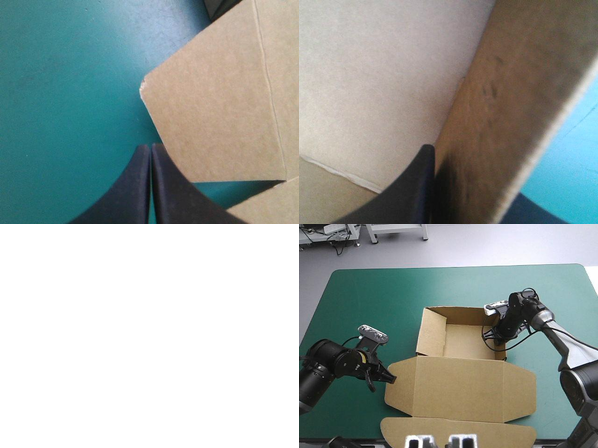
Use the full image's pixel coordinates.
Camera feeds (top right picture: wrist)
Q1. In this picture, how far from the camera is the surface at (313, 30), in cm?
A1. 15.7 cm

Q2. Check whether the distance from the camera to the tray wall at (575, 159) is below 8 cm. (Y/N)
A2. N

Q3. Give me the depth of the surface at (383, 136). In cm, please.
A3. 17.3 cm

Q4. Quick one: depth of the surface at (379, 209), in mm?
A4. 65 mm

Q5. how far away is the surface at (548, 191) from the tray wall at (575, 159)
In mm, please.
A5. 32 mm

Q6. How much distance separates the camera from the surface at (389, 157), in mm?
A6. 177 mm

